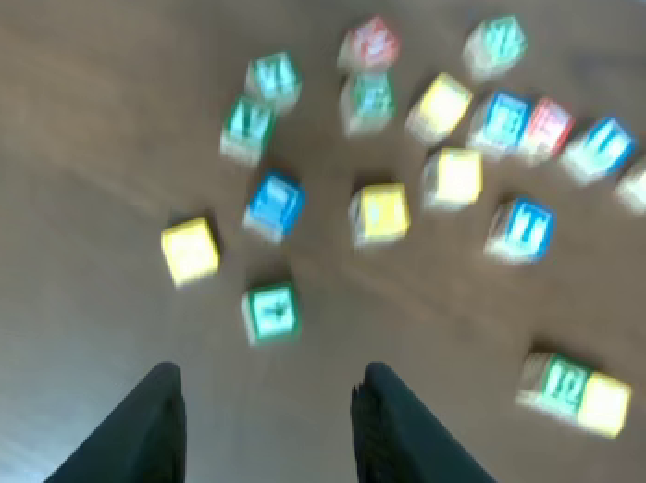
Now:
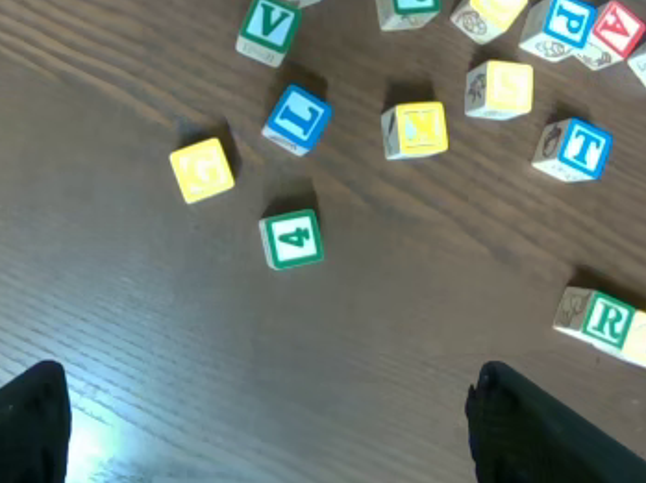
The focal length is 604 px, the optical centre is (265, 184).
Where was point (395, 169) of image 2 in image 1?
[362, 249]
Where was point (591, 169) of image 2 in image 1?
[536, 249]
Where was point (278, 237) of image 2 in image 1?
[259, 313]
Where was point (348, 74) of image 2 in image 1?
[319, 166]
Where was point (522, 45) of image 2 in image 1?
[470, 139]
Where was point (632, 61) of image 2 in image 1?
[563, 154]
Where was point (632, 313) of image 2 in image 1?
[588, 374]
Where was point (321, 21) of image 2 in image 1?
[294, 119]
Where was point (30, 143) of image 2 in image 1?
[33, 228]
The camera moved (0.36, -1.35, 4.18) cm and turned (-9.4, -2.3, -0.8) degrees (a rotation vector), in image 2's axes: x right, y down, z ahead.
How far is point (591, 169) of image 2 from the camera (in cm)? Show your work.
Match in image 1: (536, 249)
Lens distortion: small
With the camera's turn undone = (536, 249) rotated by (9.4, 2.3, 0.8) degrees = (564, 154)
Parallax in x = 564 - 591 = -27 px
Pixels from centre = 564 - 265 = 299 px
Depth = (focal length * move right - pixels from centre * move ahead) / parallax = (604 * 0.36 - 299 * 4.18) / (-27) = (217.44 - 1249.82) / (-27) = -1032.38 / (-27) = 38.2 cm
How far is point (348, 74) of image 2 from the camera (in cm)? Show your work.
Match in image 1: (319, 166)
Lens distortion: small
With the camera's turn undone = (319, 166) rotated by (9.4, 2.3, 0.8) degrees = (346, 66)
Parallax in y = 66 - 74 = -8 px, too small to triangulate
Depth ≈ 39.2 cm
